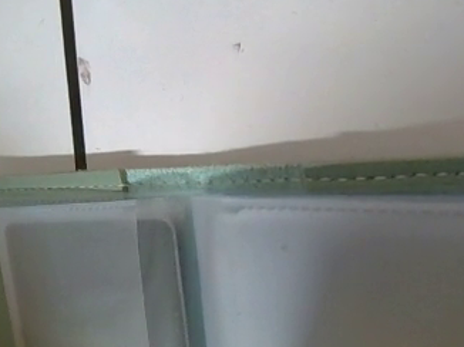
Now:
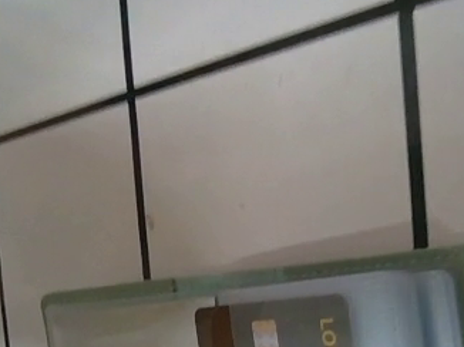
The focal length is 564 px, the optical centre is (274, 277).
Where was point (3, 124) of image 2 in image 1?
out of view
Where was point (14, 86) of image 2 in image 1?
out of view
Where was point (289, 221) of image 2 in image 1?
[322, 79]
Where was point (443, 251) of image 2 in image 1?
out of view
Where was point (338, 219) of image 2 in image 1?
[417, 81]
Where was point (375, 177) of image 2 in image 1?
out of view
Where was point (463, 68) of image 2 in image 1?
out of view
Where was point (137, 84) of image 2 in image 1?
out of view
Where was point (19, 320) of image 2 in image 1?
out of view
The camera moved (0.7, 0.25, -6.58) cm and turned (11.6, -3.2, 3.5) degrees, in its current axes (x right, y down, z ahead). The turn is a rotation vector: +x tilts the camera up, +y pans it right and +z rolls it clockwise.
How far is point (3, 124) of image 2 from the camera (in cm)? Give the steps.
Match in image 1: out of view, so can't triangulate
Depth by eye ≈ 24.0 cm
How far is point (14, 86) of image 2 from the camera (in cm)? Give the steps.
Match in image 1: out of view, so can't triangulate
Depth by eye ≈ 23.2 cm
